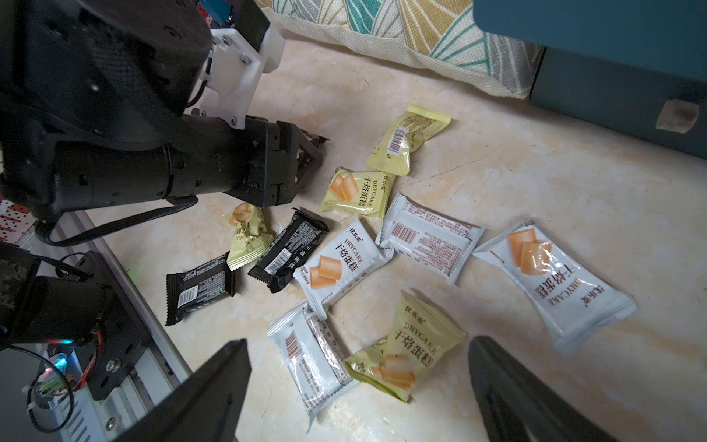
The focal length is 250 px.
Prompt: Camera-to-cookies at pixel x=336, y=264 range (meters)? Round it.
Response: Roughly 0.23 m

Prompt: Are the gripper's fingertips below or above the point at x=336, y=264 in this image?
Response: Below

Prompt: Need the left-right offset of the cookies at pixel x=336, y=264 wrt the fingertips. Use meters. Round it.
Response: 0.02 m to the left

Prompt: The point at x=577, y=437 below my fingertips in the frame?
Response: Yes

